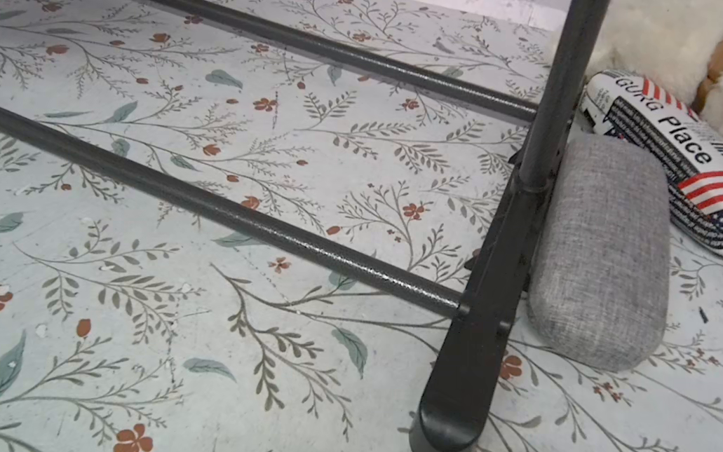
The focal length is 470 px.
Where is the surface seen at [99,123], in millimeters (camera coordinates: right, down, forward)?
(-173, -61, 333)

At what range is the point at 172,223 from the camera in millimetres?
271

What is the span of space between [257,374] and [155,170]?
0.468 feet

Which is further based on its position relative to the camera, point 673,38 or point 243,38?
point 243,38

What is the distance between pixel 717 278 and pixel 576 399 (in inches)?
5.19

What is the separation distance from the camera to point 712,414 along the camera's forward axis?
0.203 meters

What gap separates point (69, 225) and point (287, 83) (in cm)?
18.7

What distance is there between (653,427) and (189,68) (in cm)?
38.3

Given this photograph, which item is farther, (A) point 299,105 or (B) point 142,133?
(A) point 299,105

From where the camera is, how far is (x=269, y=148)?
0.325 metres

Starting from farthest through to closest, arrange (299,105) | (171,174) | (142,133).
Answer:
(299,105) > (142,133) > (171,174)

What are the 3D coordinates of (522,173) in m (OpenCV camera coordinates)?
(0.092, -0.026, 0.266)

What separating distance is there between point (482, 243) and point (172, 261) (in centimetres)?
16.4

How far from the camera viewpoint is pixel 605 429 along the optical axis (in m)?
0.196

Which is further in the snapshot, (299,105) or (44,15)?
(44,15)

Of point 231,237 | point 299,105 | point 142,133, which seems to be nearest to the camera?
point 231,237

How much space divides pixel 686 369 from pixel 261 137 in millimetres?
284

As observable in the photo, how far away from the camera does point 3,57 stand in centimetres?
38.4

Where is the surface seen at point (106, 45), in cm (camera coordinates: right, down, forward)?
(-20.2, -13.1, 40.6)

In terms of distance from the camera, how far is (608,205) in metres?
0.242

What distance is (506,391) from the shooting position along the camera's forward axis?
8.16 inches

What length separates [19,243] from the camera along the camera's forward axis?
0.838 ft

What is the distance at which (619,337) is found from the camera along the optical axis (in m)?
0.196
